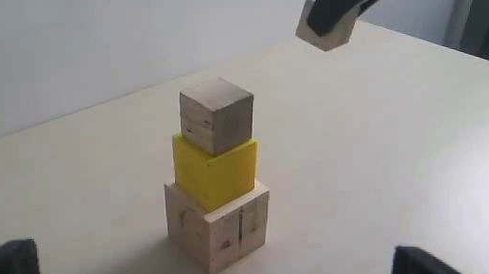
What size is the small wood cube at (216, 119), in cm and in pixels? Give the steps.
Physical span ~ 7.3 cm
Opposite edges: (216, 78), (216, 154)
Span in pixels = 154 - 78 = 76 px
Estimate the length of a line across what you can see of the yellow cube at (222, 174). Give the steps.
Physical span ~ 8.0 cm
Opposite edges: (175, 171), (254, 177)
Span in pixels = sqrt((254 - 175)**2 + (177 - 171)**2) = 79 px
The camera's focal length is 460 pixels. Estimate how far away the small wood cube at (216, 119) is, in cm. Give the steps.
Distance = focal length * physical span / span in pixels = 460 * 7.3 / 76 = 44.2 cm
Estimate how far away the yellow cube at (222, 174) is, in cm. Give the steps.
Distance = focal length * physical span / span in pixels = 460 * 8.0 / 79 = 46.6 cm
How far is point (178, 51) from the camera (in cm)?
84.1
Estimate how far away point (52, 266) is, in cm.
49.8
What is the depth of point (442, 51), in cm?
95.1
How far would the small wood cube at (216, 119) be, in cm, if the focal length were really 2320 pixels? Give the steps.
Distance = focal length * physical span / span in pixels = 2320 * 7.3 / 76 = 222.8 cm
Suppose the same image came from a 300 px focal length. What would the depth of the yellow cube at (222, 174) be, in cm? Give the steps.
Distance = focal length * physical span / span in pixels = 300 * 8.0 / 79 = 30.4 cm
